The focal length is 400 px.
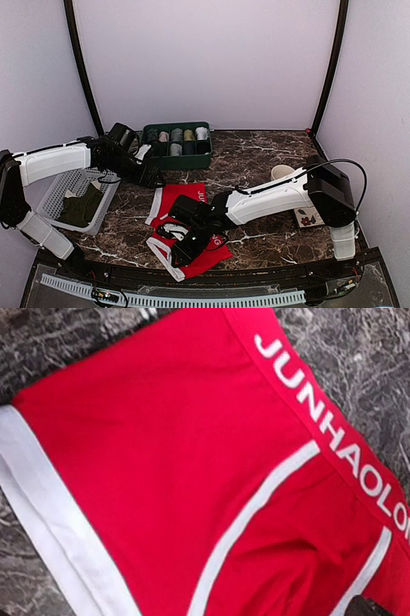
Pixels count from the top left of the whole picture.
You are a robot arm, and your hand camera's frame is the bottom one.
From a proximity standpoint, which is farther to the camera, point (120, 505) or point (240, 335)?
point (240, 335)

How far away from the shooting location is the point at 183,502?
21.3 cm

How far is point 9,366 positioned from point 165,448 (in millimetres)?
91

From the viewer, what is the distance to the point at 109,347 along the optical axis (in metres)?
0.198

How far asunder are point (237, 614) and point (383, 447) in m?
0.162

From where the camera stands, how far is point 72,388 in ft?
0.621

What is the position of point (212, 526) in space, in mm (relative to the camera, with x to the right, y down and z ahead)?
(4, 36, 221)

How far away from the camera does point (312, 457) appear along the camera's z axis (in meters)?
0.245

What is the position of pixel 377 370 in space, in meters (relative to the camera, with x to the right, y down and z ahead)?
(0.133, -0.067, 0.285)

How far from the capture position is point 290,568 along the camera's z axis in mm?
239

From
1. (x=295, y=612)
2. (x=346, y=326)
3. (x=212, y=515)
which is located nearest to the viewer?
(x=212, y=515)

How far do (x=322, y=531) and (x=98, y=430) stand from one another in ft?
0.494

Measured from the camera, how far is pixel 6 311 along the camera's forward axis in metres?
0.182

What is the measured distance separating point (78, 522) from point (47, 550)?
0.022 m

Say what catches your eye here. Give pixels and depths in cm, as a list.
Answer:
- underwear (193,439): 21.6 cm

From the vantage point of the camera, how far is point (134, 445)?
0.663 feet

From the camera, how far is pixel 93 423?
19.3 centimetres

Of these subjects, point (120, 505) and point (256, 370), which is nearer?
point (120, 505)
